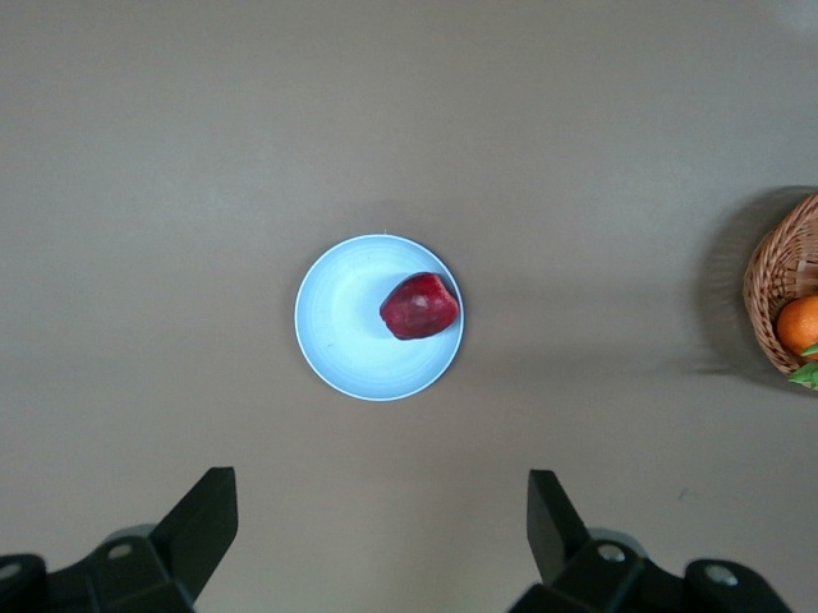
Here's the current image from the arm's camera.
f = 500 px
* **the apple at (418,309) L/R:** right
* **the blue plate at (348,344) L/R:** left
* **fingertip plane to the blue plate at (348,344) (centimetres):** 44
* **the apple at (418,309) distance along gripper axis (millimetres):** 376
